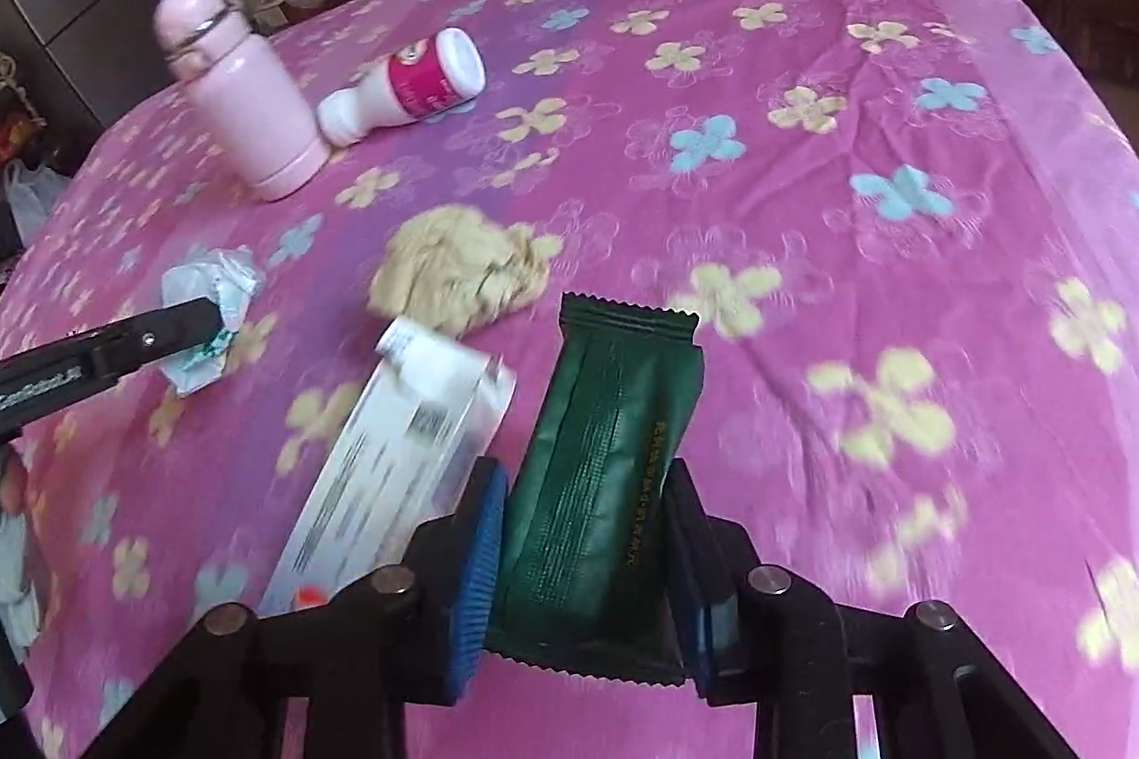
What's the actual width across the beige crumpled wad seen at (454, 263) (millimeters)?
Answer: Approximately 62 mm.
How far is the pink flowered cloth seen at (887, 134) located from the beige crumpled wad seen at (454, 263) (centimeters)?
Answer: They're about 20 cm apart.
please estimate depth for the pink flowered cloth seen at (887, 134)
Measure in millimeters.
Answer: Roughly 225 mm.
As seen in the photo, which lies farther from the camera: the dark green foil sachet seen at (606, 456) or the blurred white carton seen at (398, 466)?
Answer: The blurred white carton sits farther back.
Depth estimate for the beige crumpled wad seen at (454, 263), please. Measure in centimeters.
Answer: Roughly 20 cm.
